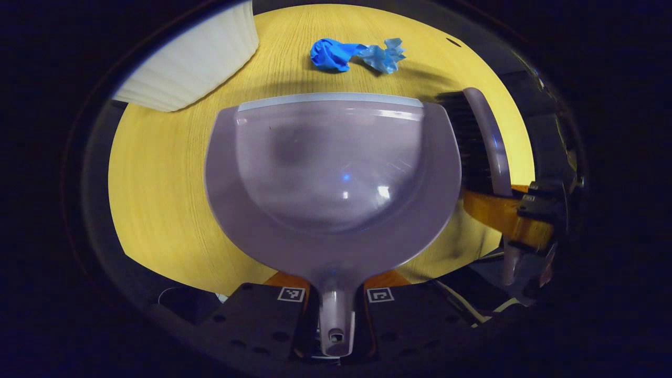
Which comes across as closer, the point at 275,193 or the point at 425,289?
the point at 425,289

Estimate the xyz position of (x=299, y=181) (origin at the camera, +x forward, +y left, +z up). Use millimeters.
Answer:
(166, 36, 12)

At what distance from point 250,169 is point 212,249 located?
16.4 centimetres

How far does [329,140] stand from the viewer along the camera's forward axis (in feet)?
0.54

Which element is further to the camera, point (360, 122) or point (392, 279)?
point (360, 122)

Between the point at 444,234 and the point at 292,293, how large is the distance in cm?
24.7

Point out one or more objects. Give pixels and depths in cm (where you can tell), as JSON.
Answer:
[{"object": "crumpled trash", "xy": [353, 50]}, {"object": "dustpan", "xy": [331, 178], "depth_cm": 16.7}, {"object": "white ribbed garbage bin", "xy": [189, 68]}]

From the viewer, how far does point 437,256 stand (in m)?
0.22

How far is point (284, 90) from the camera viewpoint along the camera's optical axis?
179mm

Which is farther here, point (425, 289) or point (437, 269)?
point (437, 269)

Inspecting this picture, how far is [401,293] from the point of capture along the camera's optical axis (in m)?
0.07

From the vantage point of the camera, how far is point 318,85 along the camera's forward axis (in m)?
0.18

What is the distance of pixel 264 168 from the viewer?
0.16 m

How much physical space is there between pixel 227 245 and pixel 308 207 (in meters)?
0.15

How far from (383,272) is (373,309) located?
45 millimetres

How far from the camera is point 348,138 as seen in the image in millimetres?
163

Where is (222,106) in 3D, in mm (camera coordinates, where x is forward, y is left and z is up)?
(175, 166, 143)

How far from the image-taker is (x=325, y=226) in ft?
0.54
